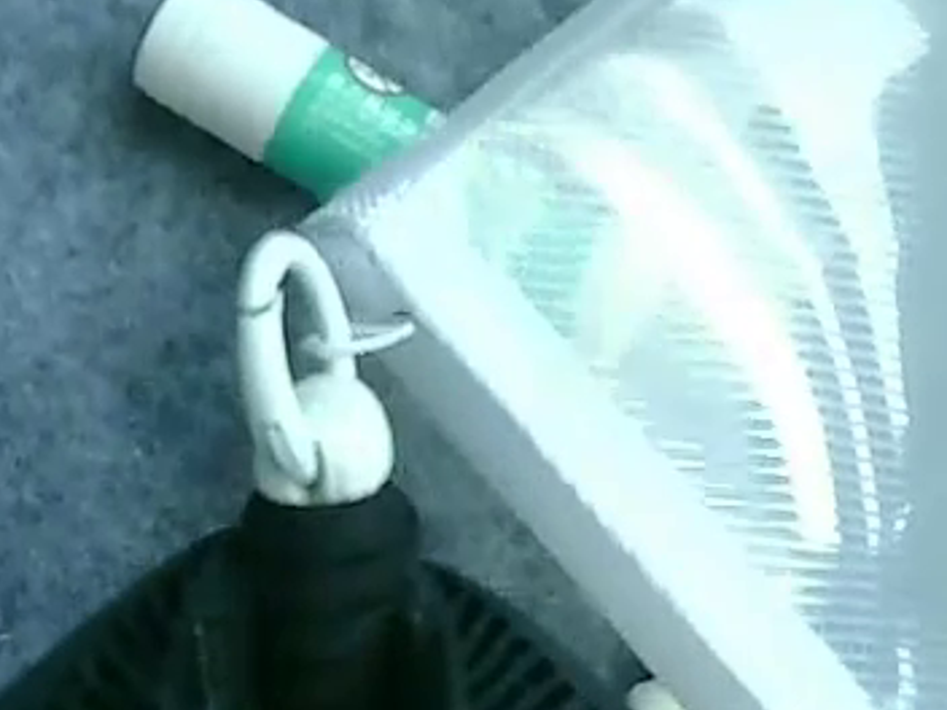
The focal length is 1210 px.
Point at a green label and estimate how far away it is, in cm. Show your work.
Position in the image: (345, 119)
Edges: (312, 188), (384, 78)
Size in pixels = sqrt((384 - 312)^2 + (188 - 78)^2) = 131 px
True size ≈ 1.8 cm
Depth = focal length * true size / size in pixels = 1210 * 1.8 / 131 = 16.6 cm
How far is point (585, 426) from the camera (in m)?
0.139
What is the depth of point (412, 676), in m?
0.118
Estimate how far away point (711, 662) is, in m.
0.138
